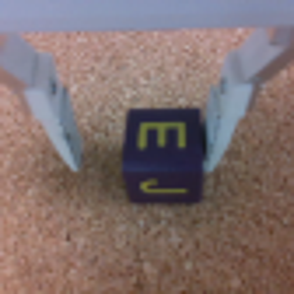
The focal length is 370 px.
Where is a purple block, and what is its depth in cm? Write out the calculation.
Position in the image: (162, 155)
Edges: (162, 110), (162, 201)
Size in pixels = 201 − 110 = 91 px
True size ≈ 4.4 cm
Depth = focal length × true size ÷ size in pixels = 370 × 4.4 ÷ 91 = 17.9 cm
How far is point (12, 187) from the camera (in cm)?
19.7
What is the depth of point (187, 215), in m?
0.182
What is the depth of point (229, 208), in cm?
18.3
